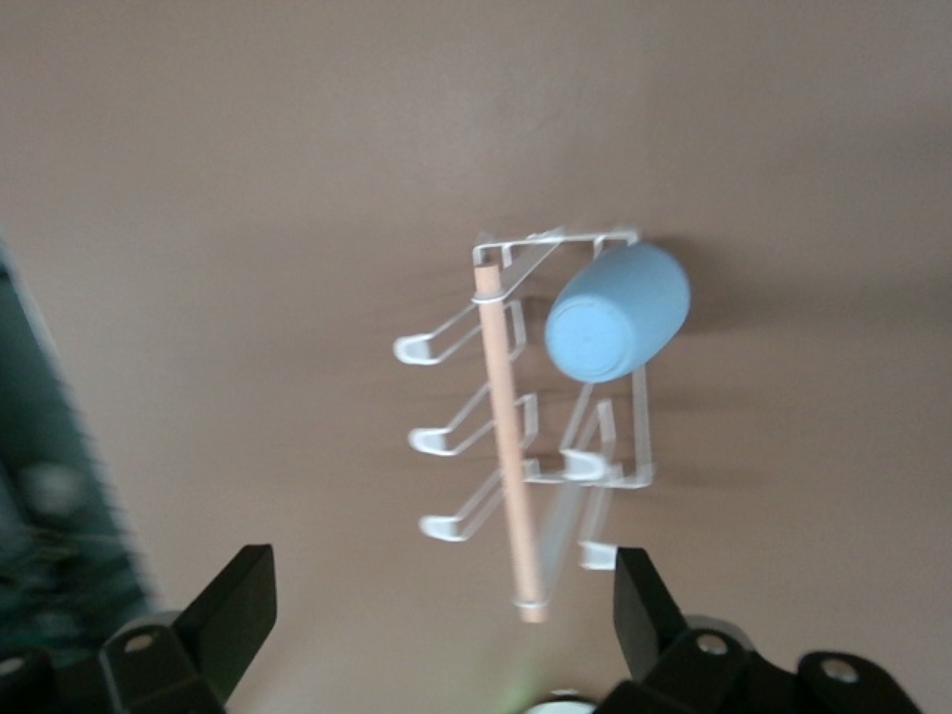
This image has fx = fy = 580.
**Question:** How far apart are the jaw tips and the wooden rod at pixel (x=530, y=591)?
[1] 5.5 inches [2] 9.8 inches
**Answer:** 2

